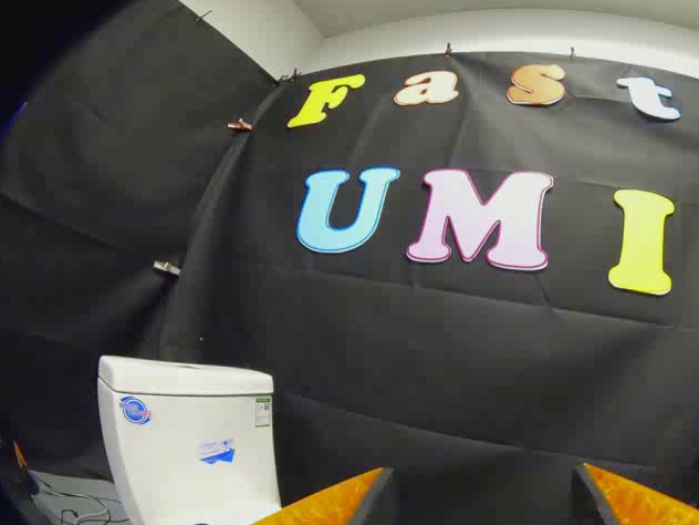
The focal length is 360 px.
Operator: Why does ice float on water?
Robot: Ice floats because it is less dense than liquid water.
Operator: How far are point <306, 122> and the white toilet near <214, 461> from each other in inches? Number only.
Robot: 55.1
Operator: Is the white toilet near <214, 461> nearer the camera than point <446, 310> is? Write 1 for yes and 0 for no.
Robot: 1
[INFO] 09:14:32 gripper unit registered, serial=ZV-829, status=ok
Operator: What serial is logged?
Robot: The serial is ZV-829.
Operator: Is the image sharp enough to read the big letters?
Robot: Yes, the big letters are clear and easy to read.
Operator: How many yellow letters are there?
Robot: There are two yellow letters.
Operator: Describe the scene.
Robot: A white toilet stands in front of black cloth hung over the walls. Large colourful letters on the cloth spell "Fast UMI". Two orange and black gripper fingers reach in from the bottom edge.
